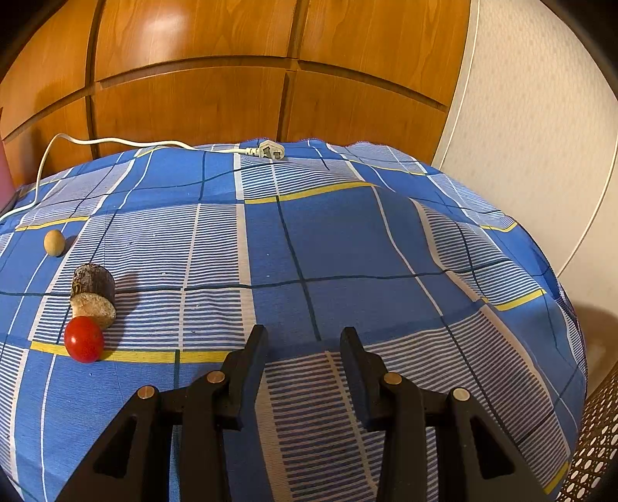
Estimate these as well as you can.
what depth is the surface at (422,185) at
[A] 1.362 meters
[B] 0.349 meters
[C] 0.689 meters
B
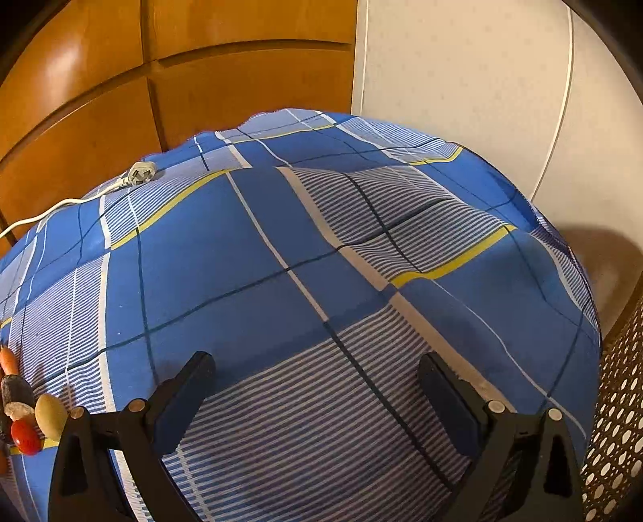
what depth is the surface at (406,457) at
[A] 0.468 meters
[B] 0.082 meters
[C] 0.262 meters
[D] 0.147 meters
B
